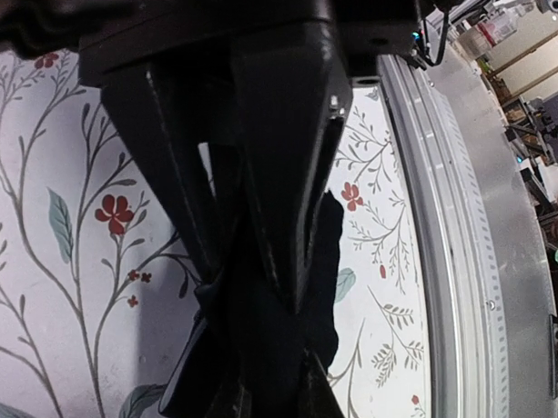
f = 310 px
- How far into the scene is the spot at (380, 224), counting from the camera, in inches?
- 7.5 in.
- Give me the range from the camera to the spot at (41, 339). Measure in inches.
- 3.0 in.
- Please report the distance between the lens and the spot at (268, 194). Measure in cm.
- 7.2 cm.
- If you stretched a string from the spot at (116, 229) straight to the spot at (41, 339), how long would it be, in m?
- 0.050 m.
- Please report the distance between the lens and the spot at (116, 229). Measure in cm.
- 10.5 cm.
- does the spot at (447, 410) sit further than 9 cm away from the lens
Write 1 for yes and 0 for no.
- 1
